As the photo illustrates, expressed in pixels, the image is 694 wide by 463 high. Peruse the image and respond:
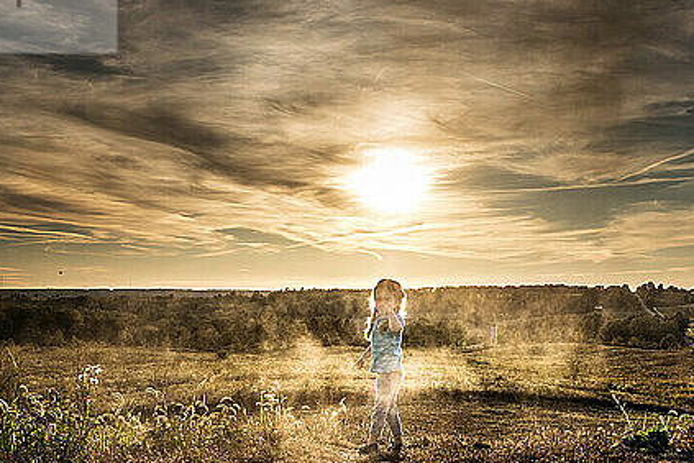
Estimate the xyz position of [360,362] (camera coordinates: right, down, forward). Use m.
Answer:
(0.20, 1.95, 10.81)

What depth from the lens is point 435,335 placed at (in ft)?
134

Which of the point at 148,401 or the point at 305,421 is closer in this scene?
the point at 305,421

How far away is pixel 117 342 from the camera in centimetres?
3843

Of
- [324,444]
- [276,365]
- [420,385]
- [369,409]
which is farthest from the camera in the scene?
[276,365]

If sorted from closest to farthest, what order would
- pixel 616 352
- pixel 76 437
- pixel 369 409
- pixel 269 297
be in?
pixel 76 437, pixel 369 409, pixel 616 352, pixel 269 297

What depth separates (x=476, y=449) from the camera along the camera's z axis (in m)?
10.1

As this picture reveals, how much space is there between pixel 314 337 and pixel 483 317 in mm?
14058

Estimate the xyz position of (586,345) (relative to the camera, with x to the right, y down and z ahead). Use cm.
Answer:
(1266, 605, 3817)

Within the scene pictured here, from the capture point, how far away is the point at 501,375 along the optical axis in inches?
968

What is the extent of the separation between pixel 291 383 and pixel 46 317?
23630 mm

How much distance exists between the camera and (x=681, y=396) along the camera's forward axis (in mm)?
21721

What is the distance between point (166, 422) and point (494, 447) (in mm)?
4681

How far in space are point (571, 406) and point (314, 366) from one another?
1029 cm

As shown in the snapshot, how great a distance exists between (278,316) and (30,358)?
24225 mm

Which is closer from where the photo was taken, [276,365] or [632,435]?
[632,435]

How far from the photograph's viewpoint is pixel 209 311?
5728cm

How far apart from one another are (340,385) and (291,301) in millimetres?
45101

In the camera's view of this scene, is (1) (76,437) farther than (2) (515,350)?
No

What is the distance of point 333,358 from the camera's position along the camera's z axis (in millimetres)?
29777

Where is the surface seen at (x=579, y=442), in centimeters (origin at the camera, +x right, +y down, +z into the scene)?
(329, 298, 1015)

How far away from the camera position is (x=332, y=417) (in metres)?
12.3

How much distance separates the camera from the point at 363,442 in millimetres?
11266
